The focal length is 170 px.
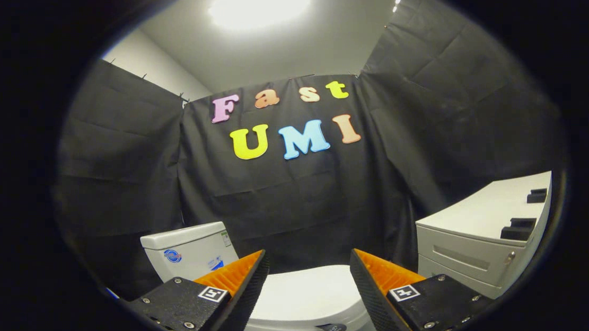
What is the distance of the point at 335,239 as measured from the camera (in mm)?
1153

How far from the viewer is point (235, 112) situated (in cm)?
152.0

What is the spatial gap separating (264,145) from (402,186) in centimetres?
114.3

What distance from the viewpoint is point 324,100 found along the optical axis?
1.523 m

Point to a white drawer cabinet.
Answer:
[477,236]

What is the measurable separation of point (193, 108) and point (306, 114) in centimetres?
116.9

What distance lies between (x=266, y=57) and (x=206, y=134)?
5.618ft

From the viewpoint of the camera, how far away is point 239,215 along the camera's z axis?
3.990ft

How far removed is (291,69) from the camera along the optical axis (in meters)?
2.384

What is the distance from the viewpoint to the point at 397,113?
3.610 ft

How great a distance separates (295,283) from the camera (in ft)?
1.543

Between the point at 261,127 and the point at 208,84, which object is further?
the point at 208,84

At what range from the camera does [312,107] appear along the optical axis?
4.919 feet

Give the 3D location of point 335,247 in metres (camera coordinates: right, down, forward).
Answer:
(0.293, 0.697, 1.135)

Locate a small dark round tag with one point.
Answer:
(334, 328)

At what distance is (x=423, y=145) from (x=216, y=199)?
1558 millimetres

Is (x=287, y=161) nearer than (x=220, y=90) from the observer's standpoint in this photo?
Yes

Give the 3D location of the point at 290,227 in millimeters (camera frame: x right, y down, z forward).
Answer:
(-39, 519, 1189)

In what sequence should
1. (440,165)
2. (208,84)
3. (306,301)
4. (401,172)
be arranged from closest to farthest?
(306,301) < (440,165) < (401,172) < (208,84)
